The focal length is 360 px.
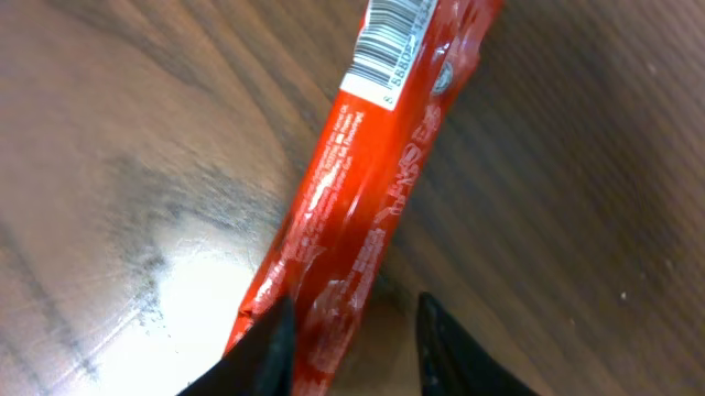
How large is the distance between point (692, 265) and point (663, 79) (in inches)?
2.25

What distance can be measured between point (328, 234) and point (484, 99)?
0.060 metres

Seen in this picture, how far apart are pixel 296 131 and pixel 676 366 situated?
13.5cm

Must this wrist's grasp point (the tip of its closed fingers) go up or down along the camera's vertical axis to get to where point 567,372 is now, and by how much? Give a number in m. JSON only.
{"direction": "down", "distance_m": 0.018}

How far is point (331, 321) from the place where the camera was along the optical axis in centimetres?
8.8

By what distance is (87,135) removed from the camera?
9.6 centimetres

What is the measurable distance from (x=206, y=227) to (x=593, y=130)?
115 mm

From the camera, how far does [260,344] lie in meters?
0.068

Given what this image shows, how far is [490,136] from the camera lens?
0.103 meters

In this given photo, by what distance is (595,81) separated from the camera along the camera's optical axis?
105mm

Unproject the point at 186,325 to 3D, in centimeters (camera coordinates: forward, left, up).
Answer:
(9.8, 4.5, -3.6)

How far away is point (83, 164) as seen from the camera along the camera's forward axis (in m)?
0.096

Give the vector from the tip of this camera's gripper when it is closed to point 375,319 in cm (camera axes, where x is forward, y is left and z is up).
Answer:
(0.7, -0.8, 0.0)

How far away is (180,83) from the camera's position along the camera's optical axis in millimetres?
97

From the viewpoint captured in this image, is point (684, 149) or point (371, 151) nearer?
point (371, 151)

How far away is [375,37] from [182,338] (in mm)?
95

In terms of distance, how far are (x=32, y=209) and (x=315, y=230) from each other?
0.078m

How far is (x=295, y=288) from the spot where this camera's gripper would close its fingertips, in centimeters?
2.0

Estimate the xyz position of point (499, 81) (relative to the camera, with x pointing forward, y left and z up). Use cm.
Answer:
(10.3, -4.3, 3.3)

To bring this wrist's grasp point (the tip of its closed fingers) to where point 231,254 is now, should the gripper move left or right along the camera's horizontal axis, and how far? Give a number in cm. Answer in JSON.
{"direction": "left", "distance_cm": 3.2}

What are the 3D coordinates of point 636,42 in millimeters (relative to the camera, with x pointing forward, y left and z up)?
(105, -85, 46)

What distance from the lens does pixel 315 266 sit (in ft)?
0.283

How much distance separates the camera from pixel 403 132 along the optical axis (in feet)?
0.284
